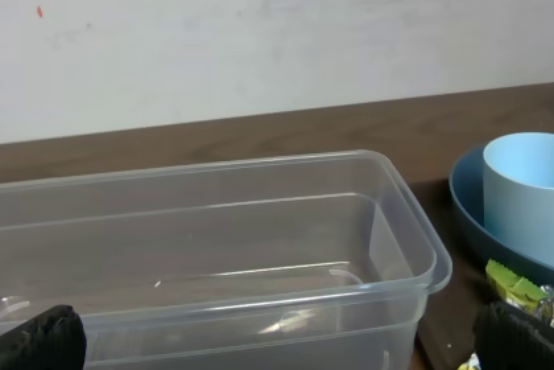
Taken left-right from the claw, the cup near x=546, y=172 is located twenty-one centimetres right.
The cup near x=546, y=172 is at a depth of thirty-two centimetres.
